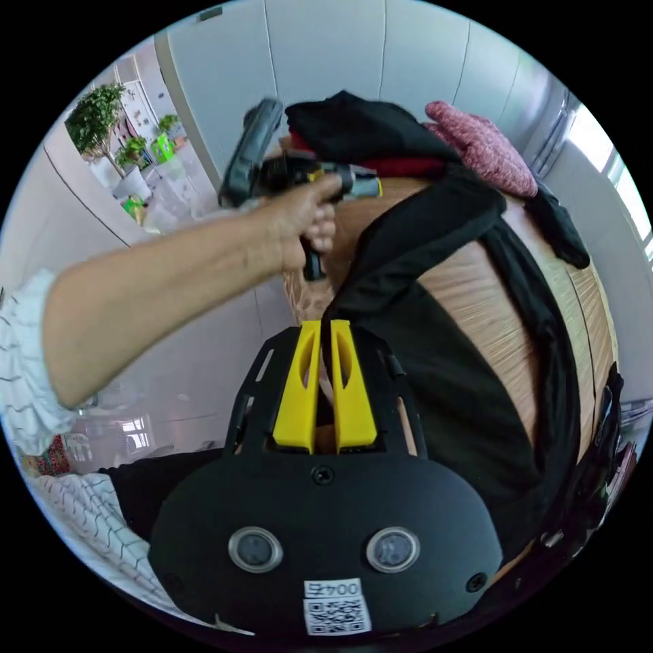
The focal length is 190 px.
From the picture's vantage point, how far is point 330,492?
4.1 cm

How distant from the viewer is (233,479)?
0.137 ft

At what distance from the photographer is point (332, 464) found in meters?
0.05

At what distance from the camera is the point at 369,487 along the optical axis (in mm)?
41

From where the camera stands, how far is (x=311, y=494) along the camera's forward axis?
1.59 inches

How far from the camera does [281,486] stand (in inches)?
1.64

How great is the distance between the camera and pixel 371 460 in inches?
1.88

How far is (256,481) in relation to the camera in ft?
0.14
